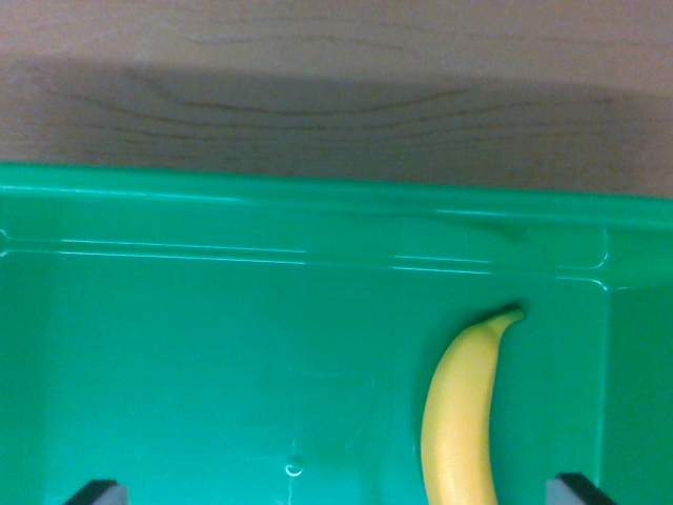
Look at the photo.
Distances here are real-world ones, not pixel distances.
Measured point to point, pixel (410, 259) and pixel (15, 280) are 0.220 meters apart.
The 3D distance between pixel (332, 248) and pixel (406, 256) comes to 0.043 meters.
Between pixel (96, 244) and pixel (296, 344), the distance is 0.124 meters.
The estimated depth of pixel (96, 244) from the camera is 0.359 meters.
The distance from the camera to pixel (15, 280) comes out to 0.360 meters.
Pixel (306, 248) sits 0.357 meters from the camera.
